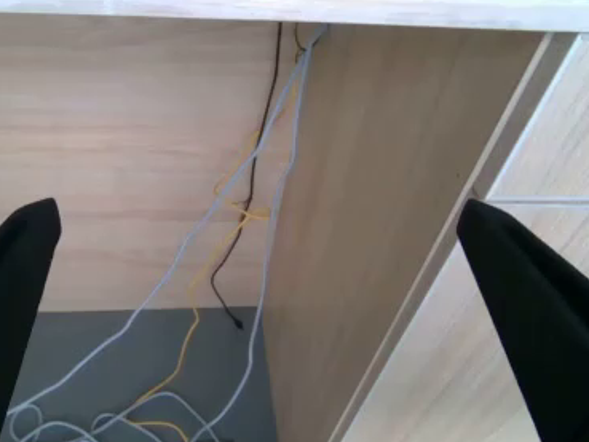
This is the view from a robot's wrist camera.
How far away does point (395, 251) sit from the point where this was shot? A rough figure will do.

approx. 53 centimetres

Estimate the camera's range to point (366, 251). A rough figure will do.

approx. 59 centimetres

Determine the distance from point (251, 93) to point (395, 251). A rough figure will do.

approx. 40 centimetres

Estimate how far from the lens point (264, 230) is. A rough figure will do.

approx. 102 centimetres

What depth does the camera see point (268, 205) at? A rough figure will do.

approx. 98 centimetres

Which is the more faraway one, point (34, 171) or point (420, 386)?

point (34, 171)

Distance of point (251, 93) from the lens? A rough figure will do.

approx. 82 centimetres

